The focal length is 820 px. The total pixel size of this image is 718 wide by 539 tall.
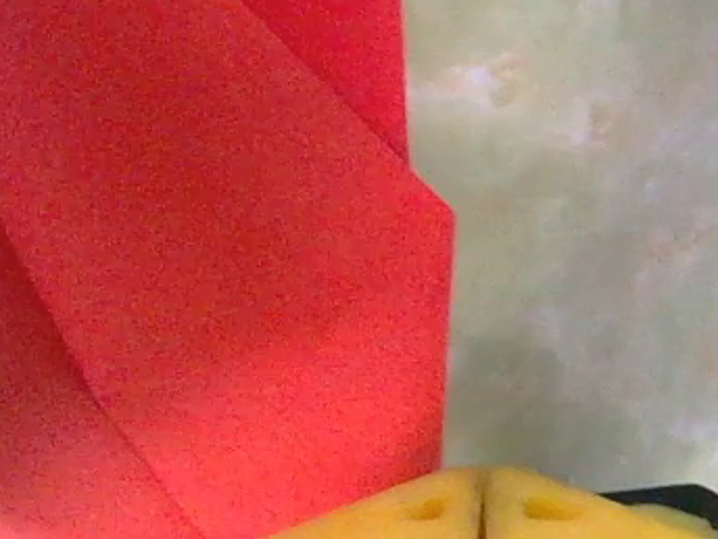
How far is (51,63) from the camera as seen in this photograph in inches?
3.62

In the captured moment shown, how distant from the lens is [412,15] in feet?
0.411

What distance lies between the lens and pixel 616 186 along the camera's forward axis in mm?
169

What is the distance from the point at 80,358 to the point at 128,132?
28 millimetres

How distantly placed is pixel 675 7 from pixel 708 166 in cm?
4.3

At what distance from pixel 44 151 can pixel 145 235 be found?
1.5cm

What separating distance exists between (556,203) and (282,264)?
65 mm

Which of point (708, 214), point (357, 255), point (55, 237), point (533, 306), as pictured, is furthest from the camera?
point (708, 214)

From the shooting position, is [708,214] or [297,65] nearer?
[297,65]

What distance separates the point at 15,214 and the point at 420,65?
2.49 inches

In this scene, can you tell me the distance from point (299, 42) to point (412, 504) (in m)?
0.061

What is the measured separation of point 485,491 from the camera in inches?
3.30

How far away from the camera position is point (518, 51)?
0.463ft

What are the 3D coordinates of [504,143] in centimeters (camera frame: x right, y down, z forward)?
(2.6, -2.3, 14.4)

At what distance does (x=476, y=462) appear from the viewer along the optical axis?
0.160m

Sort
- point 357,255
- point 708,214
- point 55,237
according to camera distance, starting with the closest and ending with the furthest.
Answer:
1. point 55,237
2. point 357,255
3. point 708,214

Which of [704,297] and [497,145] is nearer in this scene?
[497,145]

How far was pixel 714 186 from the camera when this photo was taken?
195mm

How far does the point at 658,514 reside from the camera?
0.142 metres

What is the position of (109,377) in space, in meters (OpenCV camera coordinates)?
(-0.030, 0.013, 0.107)

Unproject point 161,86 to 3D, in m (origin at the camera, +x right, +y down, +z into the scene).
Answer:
(-0.023, -0.022, 0.100)

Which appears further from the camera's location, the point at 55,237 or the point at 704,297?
the point at 704,297

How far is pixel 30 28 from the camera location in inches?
3.53
